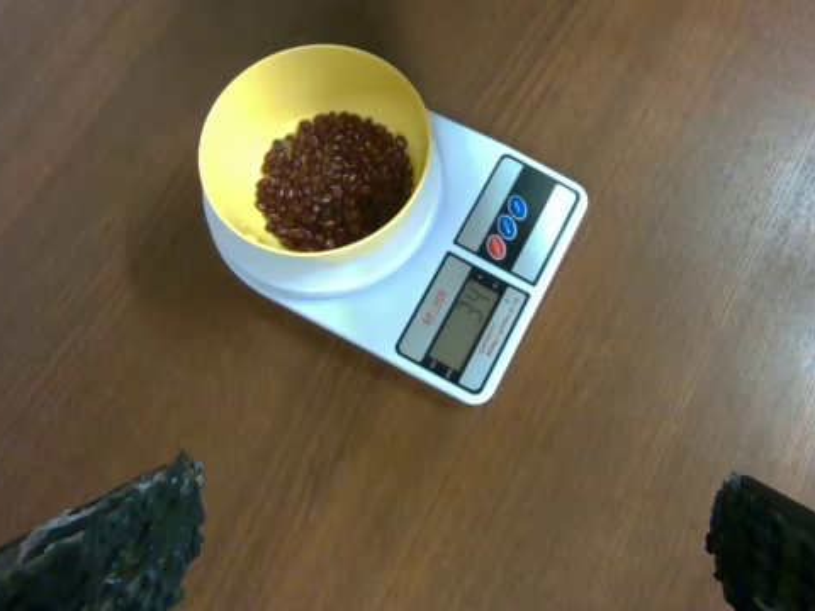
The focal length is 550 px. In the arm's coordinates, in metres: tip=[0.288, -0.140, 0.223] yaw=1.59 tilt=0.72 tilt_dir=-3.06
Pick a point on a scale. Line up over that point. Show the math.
Scale: pixel (433, 302)
Where the gripper would land: (485, 468)
Offset right in the image ≈ -0.030 m
Offset up in the image ≈ 0.094 m
Image right, in the arm's axes = (cos(yaw), sin(yaw)) = (cos(1.59), sin(1.59)) = (-0.019, 1.000)
Image up, in the arm's axes = (-sin(yaw), cos(yaw)) = (-1.000, -0.019)
Move = offset right × image right + offset up × image up = -0.030 × (-0.019, 1.000) + 0.094 × (-1.000, -0.019) = (-0.093, -0.032) m
Target = tip + move = (0.288, -0.140) + (-0.093, -0.032) = (0.195, -0.172) m
Length of the move = √((-0.093)² + (-0.032)²) = 0.098 m
Lined up before moving (within 0.02 m)? 0.098 ≥ 0.02, so no
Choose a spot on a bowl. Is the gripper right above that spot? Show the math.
Bowl: pixel (316, 78)
Where the gripper would land: (485, 468)
Offset right in the image ≈ -0.094 m
Offset up in the image ≈ 0.212 m
Image right, in the arm's axes = (cos(yaw), sin(yaw)) = (cos(1.59), sin(1.59)) = (-0.019, 1.000)
Image up, in the arm's axes = (-sin(yaw), cos(yaw)) = (-1.000, -0.019)
Move = offset right × image right + offset up × image up = -0.094 × (-0.019, 1.000) + 0.212 × (-1.000, -0.019) = (-0.210, -0.098) m
Target = tip + move = (0.288, -0.140) + (-0.210, -0.098) = (0.078, -0.238) m
Length of the move = √((-0.210)² + (-0.098)²) = 0.232 m
Lined up (within 0.02 m)? 0.232 ≥ 0.02, so no
